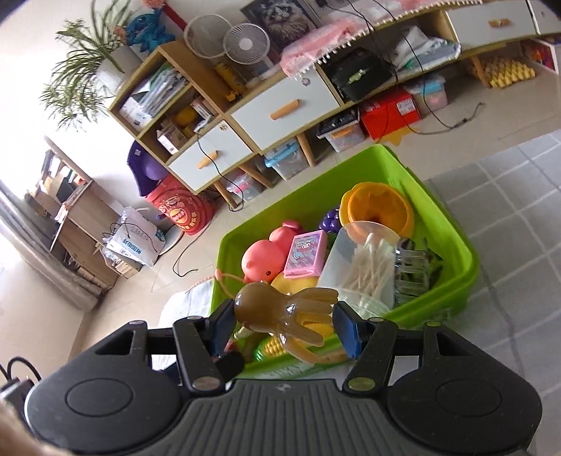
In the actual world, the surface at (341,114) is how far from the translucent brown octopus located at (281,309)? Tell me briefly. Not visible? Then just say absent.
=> 96.5 centimeters
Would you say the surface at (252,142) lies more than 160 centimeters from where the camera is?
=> No
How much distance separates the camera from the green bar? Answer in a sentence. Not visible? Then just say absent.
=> absent
